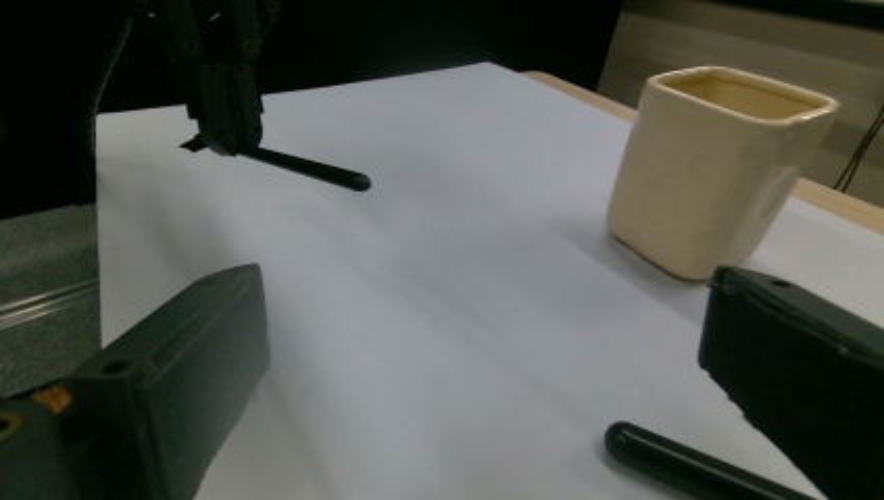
how long is the cream square cup actually, not in the image
1. 14 centimeters
2. 7 centimeters
3. 4 centimeters
=> 1. 14 centimeters
The brush handle or the cream square cup, which one's closer?
1. the brush handle
2. the cream square cup
=> 1. the brush handle
Calculate the distance from the brush handle at (689, 463) to the cream square cup at (720, 165).
1. 10 centimeters
2. 7 centimeters
3. 15 centimeters
4. 4 centimeters
=> 3. 15 centimeters
